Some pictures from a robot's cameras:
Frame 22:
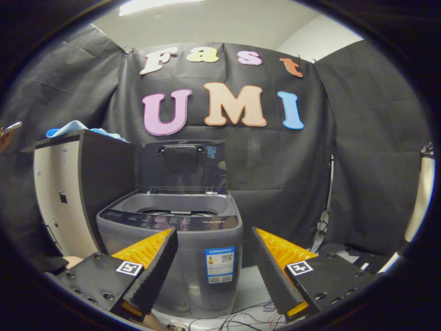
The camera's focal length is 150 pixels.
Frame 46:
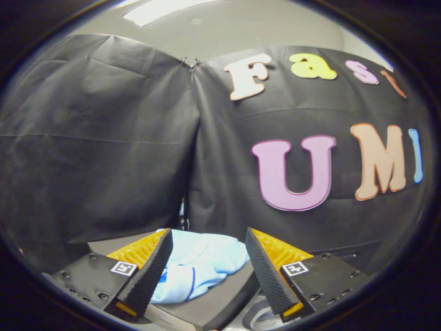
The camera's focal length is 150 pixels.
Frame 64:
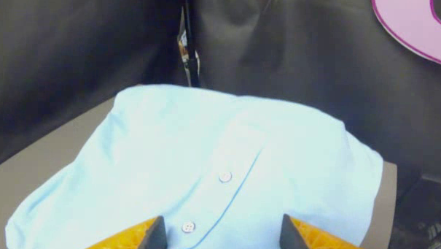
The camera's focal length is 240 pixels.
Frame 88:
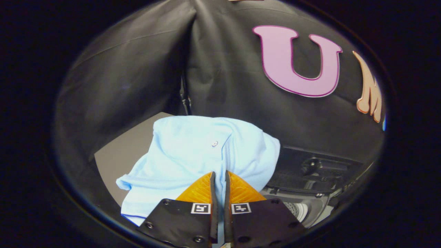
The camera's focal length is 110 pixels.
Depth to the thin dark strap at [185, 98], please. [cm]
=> The thin dark strap at [185, 98] sits about 46.5 centimetres away.
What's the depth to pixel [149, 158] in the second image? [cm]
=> Looks like 45.9 centimetres.
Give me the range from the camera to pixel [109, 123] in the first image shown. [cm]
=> 70.7 centimetres from the camera.
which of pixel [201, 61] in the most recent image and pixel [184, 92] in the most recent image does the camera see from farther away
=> Pixel [184, 92] in the most recent image, I'd say.
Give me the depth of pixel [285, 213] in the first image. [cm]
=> Estimated at 80.8 centimetres.
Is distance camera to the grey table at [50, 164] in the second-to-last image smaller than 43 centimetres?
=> Yes.
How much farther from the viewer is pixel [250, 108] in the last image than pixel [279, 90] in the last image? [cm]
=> That's about 11.1 centimetres.
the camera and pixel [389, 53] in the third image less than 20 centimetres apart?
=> No.
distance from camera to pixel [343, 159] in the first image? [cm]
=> Pixel [343, 159] in the first image sits about 80.7 centimetres away.
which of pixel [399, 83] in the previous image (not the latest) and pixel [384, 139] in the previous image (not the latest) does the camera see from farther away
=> I'd go with pixel [384, 139] in the previous image (not the latest).
